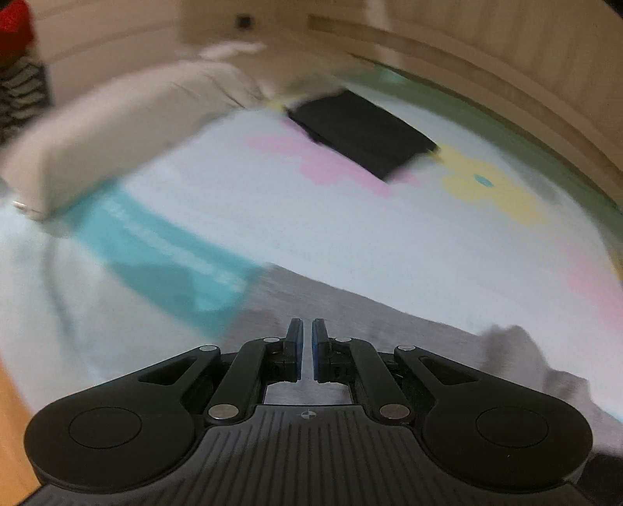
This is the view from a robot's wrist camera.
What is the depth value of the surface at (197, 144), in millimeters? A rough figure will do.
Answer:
434 millimetres
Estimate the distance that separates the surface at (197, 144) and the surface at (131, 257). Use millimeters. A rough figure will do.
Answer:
251 millimetres
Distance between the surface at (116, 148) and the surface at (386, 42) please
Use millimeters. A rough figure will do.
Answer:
1077 millimetres
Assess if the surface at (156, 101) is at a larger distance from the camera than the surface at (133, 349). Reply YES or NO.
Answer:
YES
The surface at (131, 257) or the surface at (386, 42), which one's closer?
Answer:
the surface at (131, 257)
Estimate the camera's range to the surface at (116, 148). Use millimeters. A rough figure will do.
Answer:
342 millimetres
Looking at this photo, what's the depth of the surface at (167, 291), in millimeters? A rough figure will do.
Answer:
260 millimetres
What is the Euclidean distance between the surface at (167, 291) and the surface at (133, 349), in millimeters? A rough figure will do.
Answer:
68 millimetres
